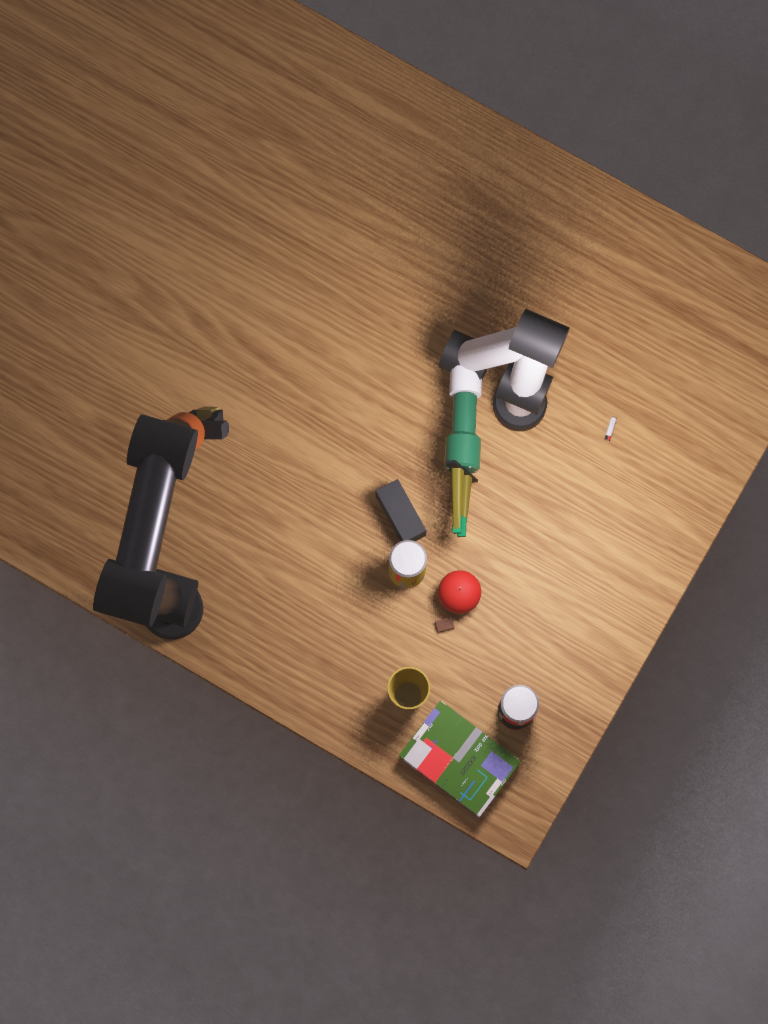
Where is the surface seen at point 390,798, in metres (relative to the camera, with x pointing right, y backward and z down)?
(0.013, -4.779, 0.586)

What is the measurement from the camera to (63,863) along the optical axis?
4750 mm

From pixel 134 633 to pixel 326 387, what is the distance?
0.566m

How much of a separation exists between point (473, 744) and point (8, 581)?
4.094ft

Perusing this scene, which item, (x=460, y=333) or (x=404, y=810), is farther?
(x=404, y=810)

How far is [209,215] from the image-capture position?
4.314 m

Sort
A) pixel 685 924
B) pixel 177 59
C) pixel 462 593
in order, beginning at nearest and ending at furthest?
pixel 462 593 → pixel 177 59 → pixel 685 924

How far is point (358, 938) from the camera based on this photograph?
4723 millimetres

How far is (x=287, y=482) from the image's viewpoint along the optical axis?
421.4 centimetres

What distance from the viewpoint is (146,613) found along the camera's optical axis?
3.574m

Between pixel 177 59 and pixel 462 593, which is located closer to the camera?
pixel 462 593

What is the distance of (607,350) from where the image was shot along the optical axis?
13.994 ft

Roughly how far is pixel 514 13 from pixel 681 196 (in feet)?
1.807

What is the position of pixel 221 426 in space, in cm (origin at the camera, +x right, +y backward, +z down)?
(-26.4, -379.4, -13.9)

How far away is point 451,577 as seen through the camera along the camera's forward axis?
411.7 centimetres

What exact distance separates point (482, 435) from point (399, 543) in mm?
295

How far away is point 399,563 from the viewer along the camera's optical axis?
406.1 cm

